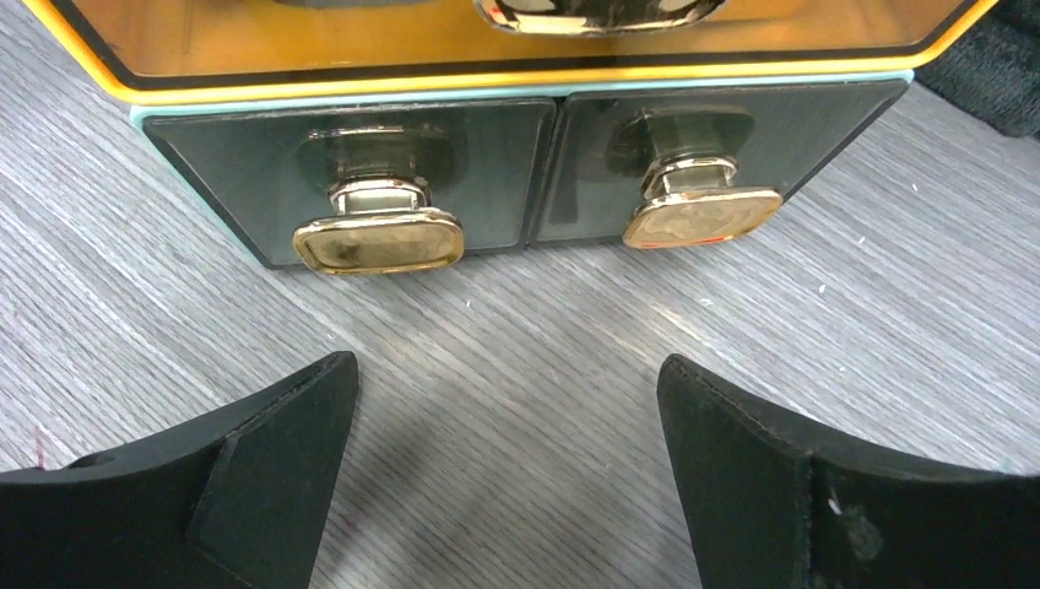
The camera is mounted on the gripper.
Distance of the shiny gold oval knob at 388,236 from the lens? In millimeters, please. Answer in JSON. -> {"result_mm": 118}
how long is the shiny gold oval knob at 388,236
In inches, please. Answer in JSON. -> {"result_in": 1.4}
